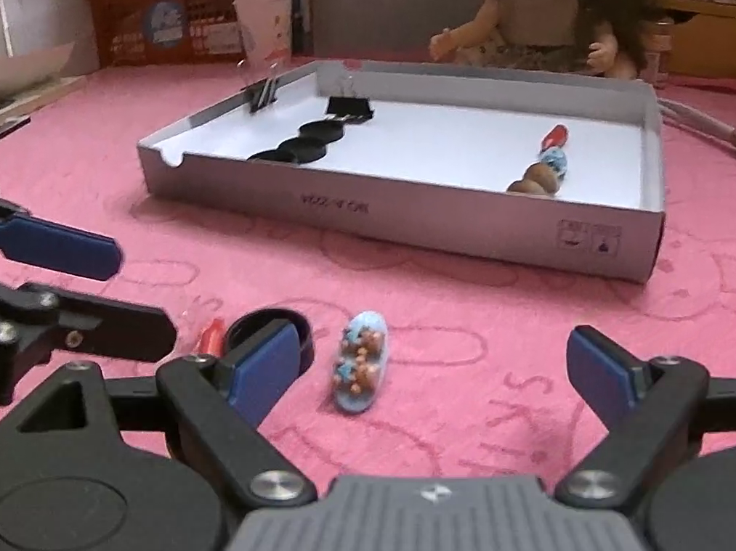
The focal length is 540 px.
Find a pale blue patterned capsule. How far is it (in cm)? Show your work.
Location: (359, 371)
Edge pixels: (337, 356), (384, 370)
Span in pixels = √((384 - 337)² + (370 - 356)²) = 49 px
Actual span ≈ 1.7 cm
Distance from the camera = focal length × actual span / span in pixels = 540 × 1.7 / 49 = 18.7 cm
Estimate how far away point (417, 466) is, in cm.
15.1
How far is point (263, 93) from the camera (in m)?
0.415
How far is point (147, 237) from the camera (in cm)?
27.4
